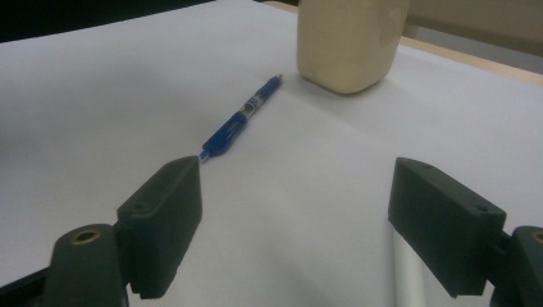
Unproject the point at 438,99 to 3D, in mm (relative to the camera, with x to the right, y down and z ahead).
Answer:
(170, -55, 281)

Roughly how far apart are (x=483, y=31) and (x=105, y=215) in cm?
173.3

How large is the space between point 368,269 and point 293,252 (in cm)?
4.1

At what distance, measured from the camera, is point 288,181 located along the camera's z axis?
19.9 centimetres

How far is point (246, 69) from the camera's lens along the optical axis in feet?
1.10

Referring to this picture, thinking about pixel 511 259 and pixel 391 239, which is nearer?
pixel 511 259

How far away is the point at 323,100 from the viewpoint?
280 millimetres

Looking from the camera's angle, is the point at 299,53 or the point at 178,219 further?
the point at 299,53

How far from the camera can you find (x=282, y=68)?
335 mm

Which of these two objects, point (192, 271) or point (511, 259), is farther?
point (192, 271)

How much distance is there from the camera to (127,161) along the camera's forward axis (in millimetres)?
215

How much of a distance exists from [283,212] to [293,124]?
96 mm

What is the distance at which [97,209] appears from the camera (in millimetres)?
182

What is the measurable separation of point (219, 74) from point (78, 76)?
0.543ft

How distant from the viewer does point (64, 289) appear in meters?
0.05

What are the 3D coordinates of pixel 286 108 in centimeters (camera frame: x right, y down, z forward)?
(1.5, -4.4, 27.0)

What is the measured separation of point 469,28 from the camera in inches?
53.83
